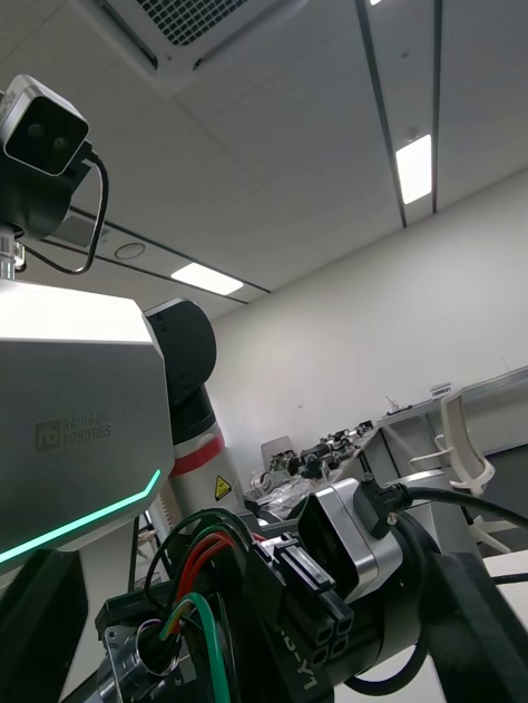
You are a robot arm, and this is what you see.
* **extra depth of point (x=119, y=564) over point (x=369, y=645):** 0.2 ft
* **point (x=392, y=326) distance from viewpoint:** 15.6 ft
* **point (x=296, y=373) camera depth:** 16.9 ft
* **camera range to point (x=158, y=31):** 5.4 ft
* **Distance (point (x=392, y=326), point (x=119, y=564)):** 15.5 ft
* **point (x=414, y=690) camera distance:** 2.2 ft
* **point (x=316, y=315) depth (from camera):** 16.8 ft
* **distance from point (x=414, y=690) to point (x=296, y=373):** 14.7 ft
